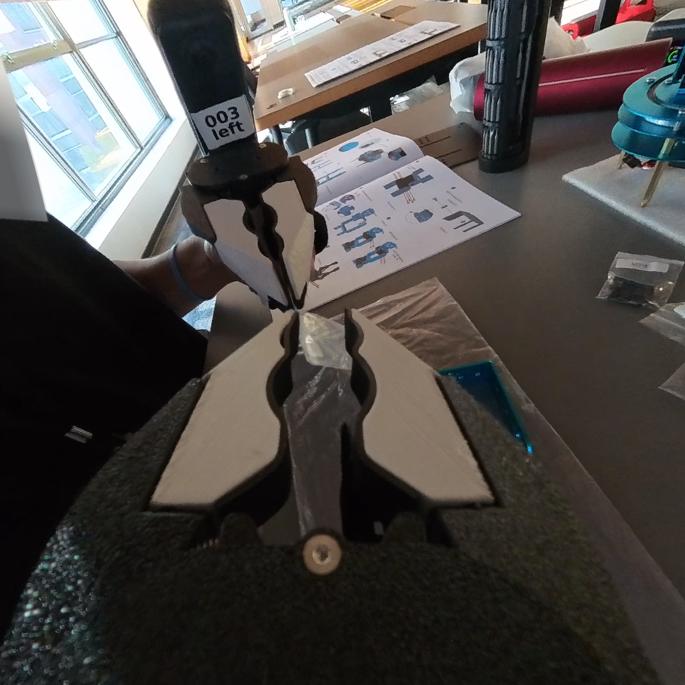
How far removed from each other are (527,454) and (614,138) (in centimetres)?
37.4

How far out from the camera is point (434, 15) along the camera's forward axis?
114.2cm

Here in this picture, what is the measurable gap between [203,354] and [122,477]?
0.32 meters

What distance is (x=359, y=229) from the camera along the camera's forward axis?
16.66 inches

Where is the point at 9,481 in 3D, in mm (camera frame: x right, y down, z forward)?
(-199, 83, 183)

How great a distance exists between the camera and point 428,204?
1.364 feet

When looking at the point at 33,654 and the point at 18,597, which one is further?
the point at 18,597

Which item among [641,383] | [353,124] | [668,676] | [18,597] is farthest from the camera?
[353,124]

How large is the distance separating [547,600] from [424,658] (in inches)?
0.89

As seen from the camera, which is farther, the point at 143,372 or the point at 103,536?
the point at 143,372

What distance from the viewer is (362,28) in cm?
139.3

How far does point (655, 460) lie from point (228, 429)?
23.4cm

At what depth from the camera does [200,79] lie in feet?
0.64

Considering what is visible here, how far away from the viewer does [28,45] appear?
2147 mm

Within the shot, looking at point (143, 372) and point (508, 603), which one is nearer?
point (508, 603)

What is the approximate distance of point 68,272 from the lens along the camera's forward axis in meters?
0.26

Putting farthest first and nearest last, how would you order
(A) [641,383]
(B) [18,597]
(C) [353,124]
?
(C) [353,124] > (A) [641,383] > (B) [18,597]

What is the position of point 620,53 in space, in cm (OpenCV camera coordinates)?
(31.8, -33.3, 39.6)

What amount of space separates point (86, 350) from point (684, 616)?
39.2 cm

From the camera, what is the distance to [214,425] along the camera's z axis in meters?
0.08

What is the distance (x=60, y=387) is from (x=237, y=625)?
0.884 feet

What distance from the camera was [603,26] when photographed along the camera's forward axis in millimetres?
1780

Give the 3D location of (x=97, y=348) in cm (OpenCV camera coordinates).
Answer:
(-20.7, 0.5, 26.4)
